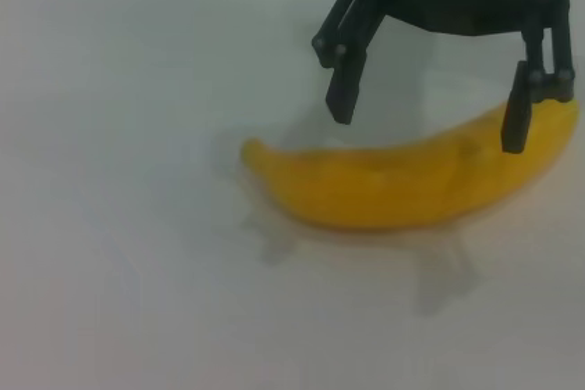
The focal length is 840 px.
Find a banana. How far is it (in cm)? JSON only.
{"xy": [401, 186], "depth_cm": 37.8}
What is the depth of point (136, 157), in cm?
44.1
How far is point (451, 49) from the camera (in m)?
0.534
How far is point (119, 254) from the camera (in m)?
0.377
